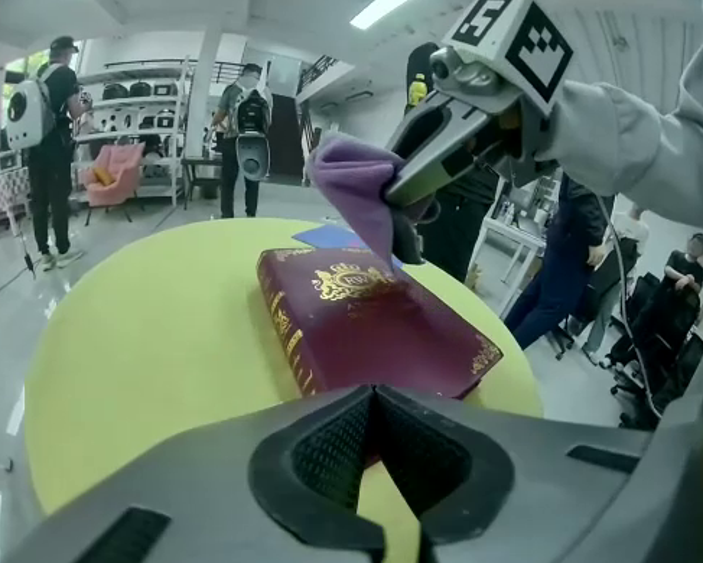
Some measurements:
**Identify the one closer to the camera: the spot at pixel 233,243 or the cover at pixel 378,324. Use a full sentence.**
From the camera's viewpoint, the closer of the spot at pixel 233,243 and the cover at pixel 378,324 is the cover at pixel 378,324.

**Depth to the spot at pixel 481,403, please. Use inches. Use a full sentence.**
From where the picture was taken, the spot at pixel 481,403 is about 6.9 inches away.

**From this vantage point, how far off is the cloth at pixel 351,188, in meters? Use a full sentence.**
From the viewpoint of this photo, the cloth at pixel 351,188 is 0.162 meters away.

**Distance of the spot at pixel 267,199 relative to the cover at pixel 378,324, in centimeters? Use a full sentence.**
Going straight from the cover at pixel 378,324 to the spot at pixel 267,199 covers 447.7 centimeters.

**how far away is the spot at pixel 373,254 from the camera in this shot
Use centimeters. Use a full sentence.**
The depth of the spot at pixel 373,254 is 29.3 centimeters.

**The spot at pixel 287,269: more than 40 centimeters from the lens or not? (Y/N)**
N

